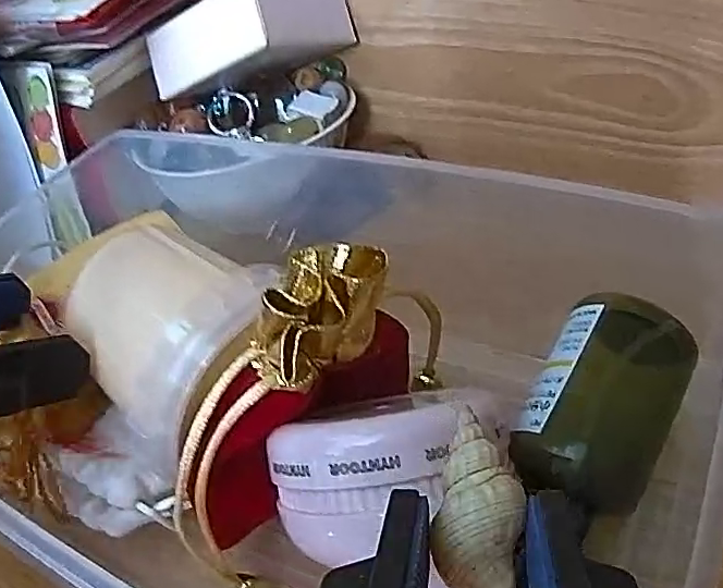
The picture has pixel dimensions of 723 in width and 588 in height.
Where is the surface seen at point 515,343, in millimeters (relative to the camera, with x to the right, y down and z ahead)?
(56, 18, 239)

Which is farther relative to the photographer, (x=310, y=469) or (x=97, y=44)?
(x=97, y=44)

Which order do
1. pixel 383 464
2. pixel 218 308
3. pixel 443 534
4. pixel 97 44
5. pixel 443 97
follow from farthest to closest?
pixel 443 97
pixel 97 44
pixel 218 308
pixel 383 464
pixel 443 534

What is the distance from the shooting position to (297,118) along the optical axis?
296mm

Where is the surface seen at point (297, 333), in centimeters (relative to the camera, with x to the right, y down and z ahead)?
(-1.5, 0.9, 15.2)

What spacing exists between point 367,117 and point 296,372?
0.23 metres

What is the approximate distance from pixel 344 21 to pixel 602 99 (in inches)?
5.12

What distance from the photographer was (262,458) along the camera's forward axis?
0.537ft

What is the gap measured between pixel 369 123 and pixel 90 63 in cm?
14.8

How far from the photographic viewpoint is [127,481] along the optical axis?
18.6 centimetres

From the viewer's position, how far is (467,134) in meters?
0.33

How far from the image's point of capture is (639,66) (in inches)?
10.54

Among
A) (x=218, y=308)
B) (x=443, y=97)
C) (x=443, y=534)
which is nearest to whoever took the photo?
(x=443, y=534)

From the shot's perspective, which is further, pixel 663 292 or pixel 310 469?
pixel 663 292

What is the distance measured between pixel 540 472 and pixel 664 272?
7.6 centimetres

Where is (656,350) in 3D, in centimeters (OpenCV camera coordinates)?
(7.7, 1.4, 16.5)

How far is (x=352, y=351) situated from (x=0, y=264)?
6.28 inches

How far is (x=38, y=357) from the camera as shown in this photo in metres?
0.17

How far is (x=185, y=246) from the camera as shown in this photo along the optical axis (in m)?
0.20

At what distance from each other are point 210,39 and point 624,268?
0.20 metres

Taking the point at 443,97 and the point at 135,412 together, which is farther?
the point at 443,97

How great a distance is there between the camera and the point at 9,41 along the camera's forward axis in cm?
27.4

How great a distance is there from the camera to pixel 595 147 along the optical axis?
30.0cm
